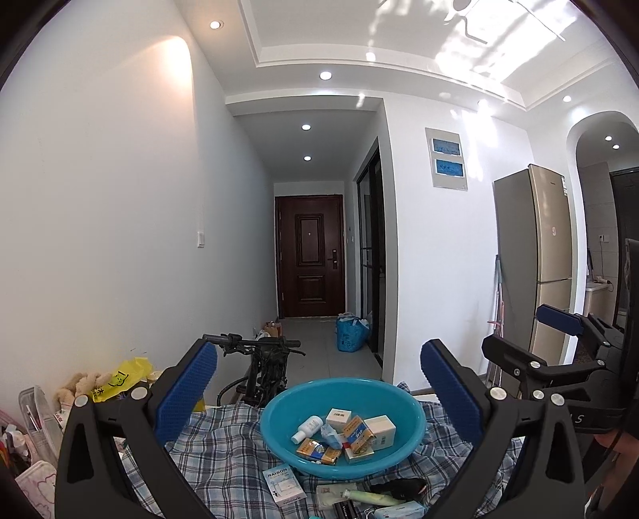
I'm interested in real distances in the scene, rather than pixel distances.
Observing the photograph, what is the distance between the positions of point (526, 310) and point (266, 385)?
6.044 ft

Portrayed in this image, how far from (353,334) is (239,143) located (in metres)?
2.395

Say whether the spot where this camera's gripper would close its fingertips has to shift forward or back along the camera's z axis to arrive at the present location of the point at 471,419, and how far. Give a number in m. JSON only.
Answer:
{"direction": "back", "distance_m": 0.069}

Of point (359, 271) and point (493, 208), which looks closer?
point (493, 208)

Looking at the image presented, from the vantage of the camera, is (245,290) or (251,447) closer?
(251,447)

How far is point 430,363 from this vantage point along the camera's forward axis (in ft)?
0.324

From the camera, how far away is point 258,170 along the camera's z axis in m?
2.935

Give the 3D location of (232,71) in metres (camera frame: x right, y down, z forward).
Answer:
(-0.606, -1.389, 1.219)

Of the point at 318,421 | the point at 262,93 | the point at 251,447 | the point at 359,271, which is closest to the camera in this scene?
the point at 251,447

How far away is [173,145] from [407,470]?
1.475 m

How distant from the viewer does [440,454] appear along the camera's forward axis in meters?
0.341

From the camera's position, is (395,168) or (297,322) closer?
(395,168)

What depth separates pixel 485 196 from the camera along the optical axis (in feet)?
5.285

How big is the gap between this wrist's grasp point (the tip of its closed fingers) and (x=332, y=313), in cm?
434.5

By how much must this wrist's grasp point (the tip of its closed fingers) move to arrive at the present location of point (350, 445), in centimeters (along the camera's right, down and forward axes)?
(6.7, 34.3, 29.5)

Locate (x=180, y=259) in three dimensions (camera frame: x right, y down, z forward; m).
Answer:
(-0.713, -0.051, 1.119)

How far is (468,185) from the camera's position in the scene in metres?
1.604

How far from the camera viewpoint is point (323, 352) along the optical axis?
2.835 meters

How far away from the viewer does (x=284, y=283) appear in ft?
14.307

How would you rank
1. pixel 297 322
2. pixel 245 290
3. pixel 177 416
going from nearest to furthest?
pixel 177 416 < pixel 245 290 < pixel 297 322

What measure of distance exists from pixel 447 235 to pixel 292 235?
304.7cm

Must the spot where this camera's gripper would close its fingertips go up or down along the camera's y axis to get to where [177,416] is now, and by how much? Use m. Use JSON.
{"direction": "down", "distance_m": 0.021}

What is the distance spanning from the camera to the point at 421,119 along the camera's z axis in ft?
5.130

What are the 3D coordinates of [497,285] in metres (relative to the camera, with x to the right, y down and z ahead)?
(1.486, 0.133, 1.656)

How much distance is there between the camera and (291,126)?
2164 mm

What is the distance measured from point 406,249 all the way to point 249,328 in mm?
1707

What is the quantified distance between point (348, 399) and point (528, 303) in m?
1.594
